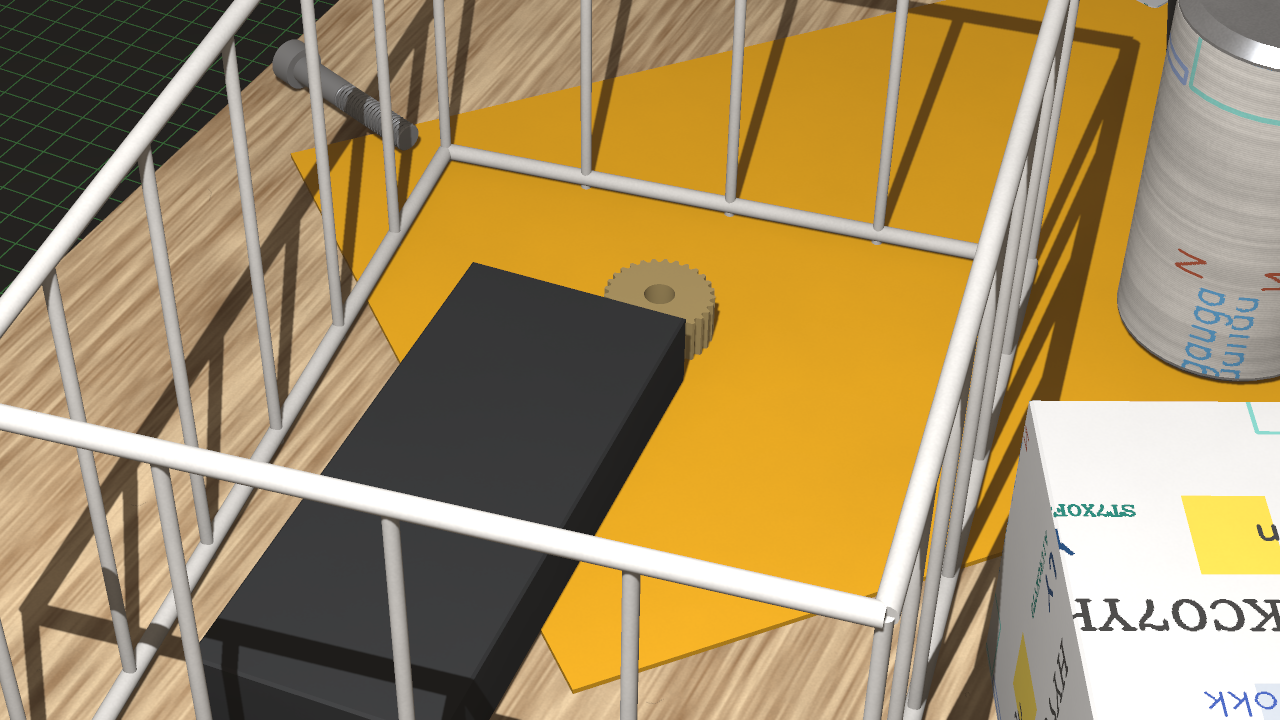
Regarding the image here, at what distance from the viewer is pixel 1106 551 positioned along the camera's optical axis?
0.519 meters

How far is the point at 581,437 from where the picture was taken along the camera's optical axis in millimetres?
640

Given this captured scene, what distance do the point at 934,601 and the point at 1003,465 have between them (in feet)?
0.378

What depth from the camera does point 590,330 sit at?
674 millimetres

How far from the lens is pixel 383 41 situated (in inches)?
27.18

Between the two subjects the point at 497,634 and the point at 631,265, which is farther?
the point at 631,265

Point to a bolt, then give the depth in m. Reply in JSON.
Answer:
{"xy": [340, 93], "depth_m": 0.790}

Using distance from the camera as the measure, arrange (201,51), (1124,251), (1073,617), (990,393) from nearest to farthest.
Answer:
1. (1073,617)
2. (201,51)
3. (990,393)
4. (1124,251)

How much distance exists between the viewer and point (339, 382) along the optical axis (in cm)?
69.7

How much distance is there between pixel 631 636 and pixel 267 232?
337mm

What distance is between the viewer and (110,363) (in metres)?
0.702

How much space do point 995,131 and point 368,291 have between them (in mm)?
234

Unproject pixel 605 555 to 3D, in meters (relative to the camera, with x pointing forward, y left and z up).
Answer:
(0.439, 0.007, -0.038)

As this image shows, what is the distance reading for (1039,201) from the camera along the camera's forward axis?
2.359ft

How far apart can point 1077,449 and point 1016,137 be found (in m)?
0.077

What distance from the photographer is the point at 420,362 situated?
26.08 inches

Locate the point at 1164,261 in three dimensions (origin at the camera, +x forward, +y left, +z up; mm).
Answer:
(683, -159, 30)

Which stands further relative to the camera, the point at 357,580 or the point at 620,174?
the point at 620,174
